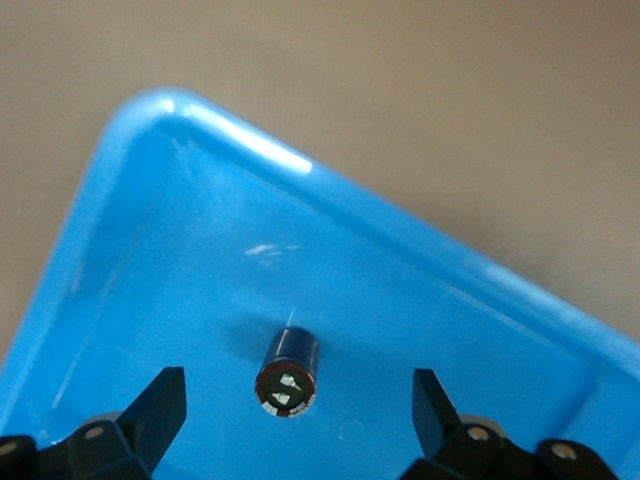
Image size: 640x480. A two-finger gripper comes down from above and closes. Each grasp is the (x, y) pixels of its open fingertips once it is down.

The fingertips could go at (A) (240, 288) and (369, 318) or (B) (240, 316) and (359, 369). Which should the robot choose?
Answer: B

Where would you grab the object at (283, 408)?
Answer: [[246, 351], [336, 374]]

